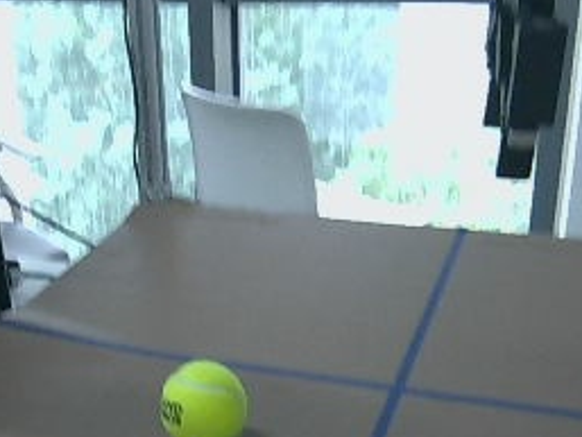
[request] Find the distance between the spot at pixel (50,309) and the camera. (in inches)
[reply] Approx. 50.0 inches.
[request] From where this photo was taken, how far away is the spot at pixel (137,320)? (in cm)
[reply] Approx. 124.1 centimeters.
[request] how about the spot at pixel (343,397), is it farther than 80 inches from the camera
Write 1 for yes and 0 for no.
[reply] 0
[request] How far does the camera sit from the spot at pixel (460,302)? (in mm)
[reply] Approx. 1306 millimeters.
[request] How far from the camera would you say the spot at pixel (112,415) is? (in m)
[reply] Approx. 1.004 meters.
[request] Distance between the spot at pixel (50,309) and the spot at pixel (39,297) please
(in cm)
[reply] Approx. 3.5 centimeters.
